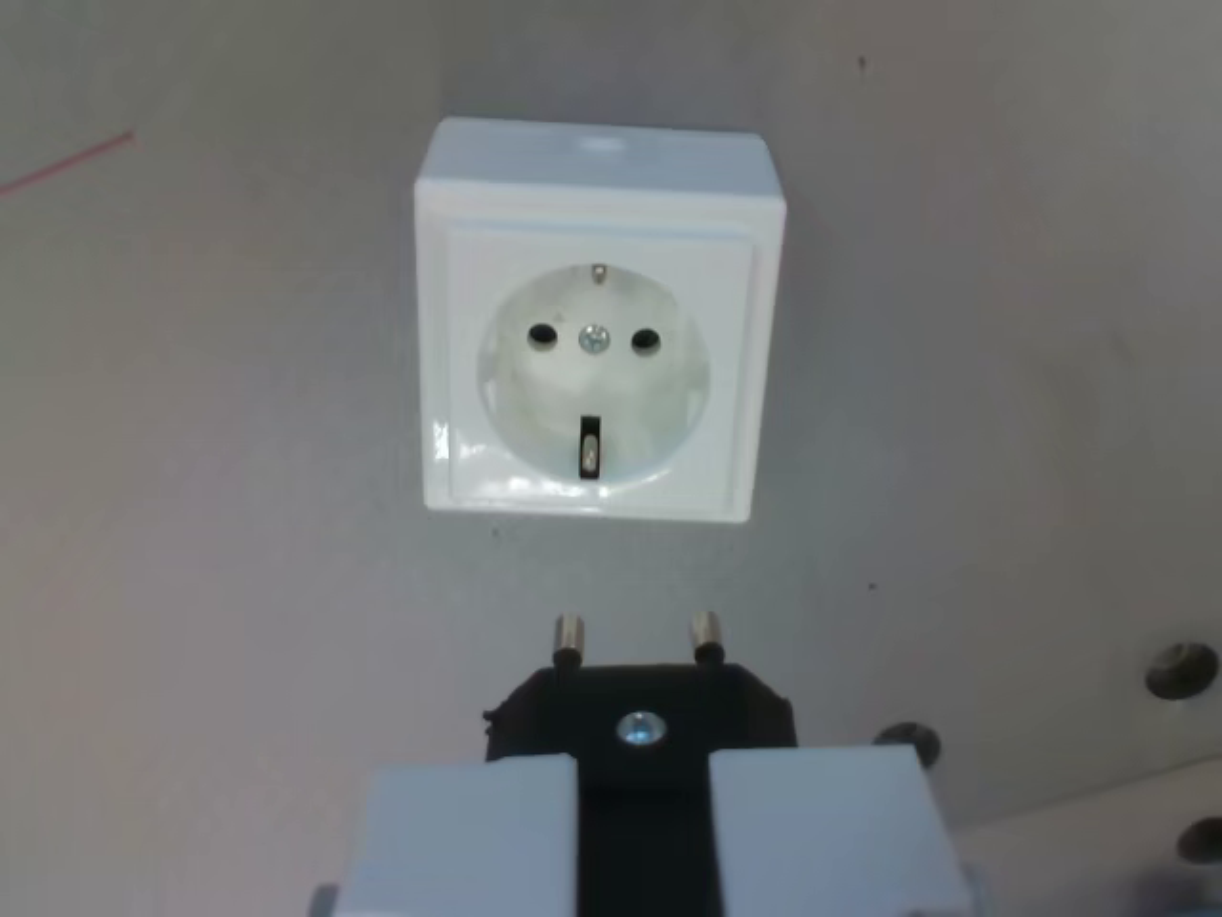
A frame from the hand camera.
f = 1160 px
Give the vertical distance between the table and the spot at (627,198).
~4.9 centimeters
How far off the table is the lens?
~23.5 centimeters
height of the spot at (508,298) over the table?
~5.0 centimeters
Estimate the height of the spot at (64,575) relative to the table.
~0.0 centimeters
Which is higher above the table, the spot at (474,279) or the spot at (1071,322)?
The spot at (474,279)
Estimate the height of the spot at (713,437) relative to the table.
~5.0 centimeters
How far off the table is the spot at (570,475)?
~4.9 centimeters
